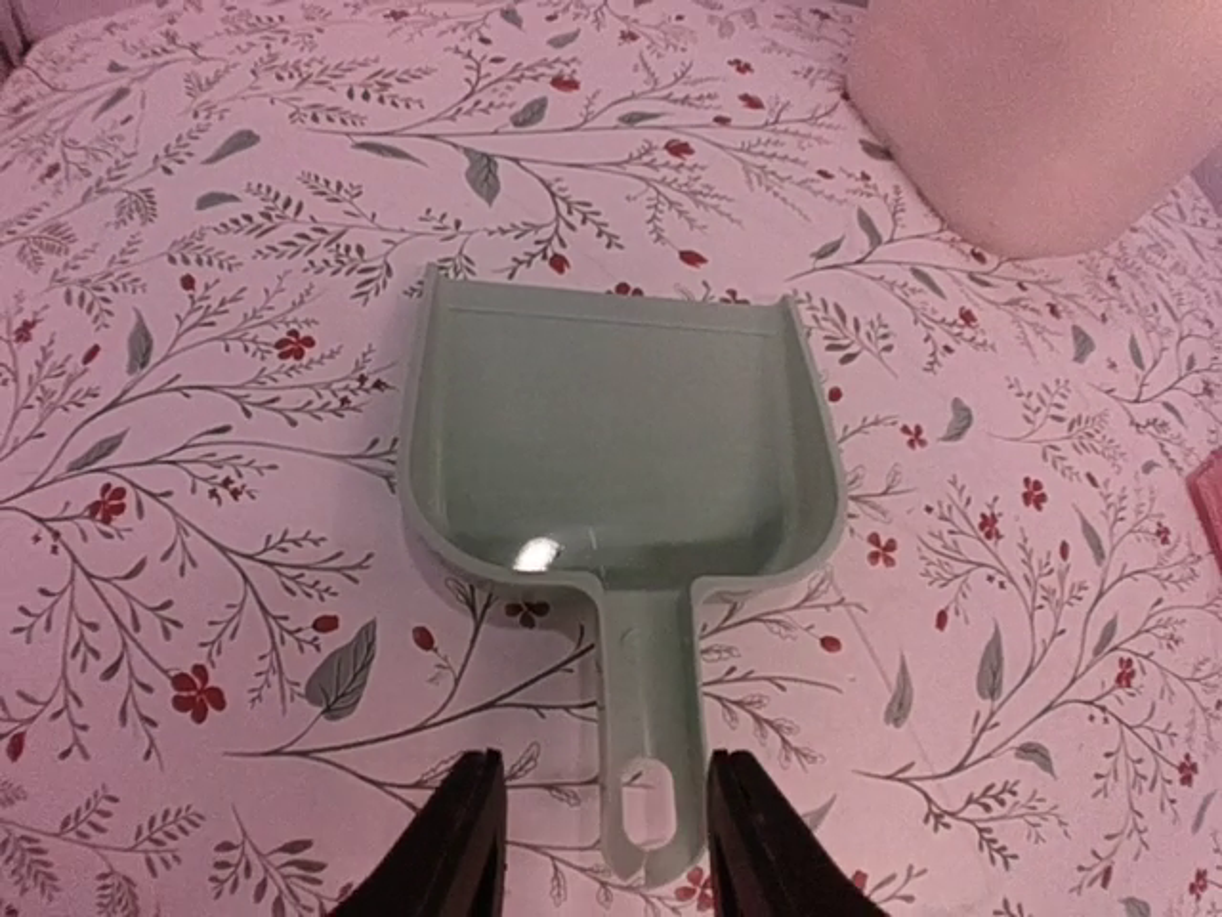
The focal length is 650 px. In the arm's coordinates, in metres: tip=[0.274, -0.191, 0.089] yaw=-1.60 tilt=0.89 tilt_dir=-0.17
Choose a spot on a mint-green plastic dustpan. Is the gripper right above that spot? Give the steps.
Mint-green plastic dustpan: pixel (621, 449)
Going straight down, the gripper lands at: (554, 757)
Error right in the picture ≈ 0.021 m
Error up in the picture ≈ 0.099 m
Picture right, in the arm's axes = (cos(yaw), sin(yaw)) = (cos(-1.60), sin(-1.60)) = (-0.029, -1.000)
Picture up, in the arm's axes = (-sin(yaw), cos(yaw)) = (1.000, -0.029)
Move = error right × picture right + error up × picture up = 0.021 × (-0.029, -1.000) + 0.099 × (1.000, -0.029) = (0.098, -0.024) m
Target = tip + move = (0.274, -0.191) + (0.098, -0.024) = (0.372, -0.215) m
Length of the move = √(0.098² + (-0.024)²) = 0.101 m
Lined up (within 0.02 m)? 0.101 ≥ 0.02, so no
